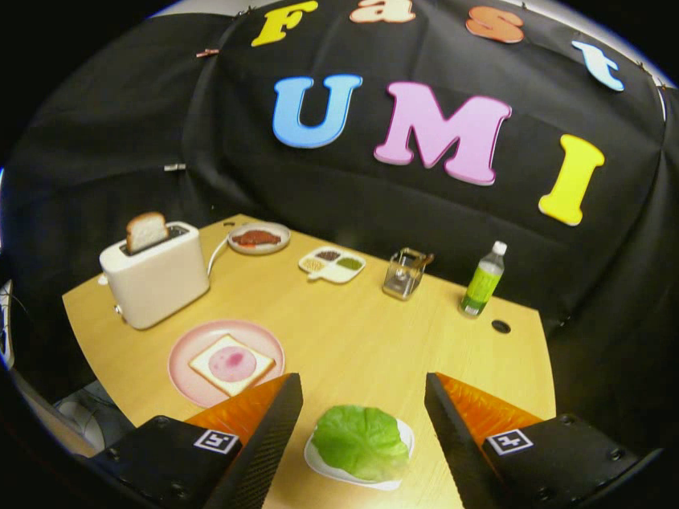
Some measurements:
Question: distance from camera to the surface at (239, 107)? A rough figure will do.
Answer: 83 cm

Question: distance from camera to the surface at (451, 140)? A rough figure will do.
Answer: 59 cm

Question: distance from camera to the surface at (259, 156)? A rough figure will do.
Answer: 89 cm

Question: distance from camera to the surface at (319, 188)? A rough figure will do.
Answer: 84 cm

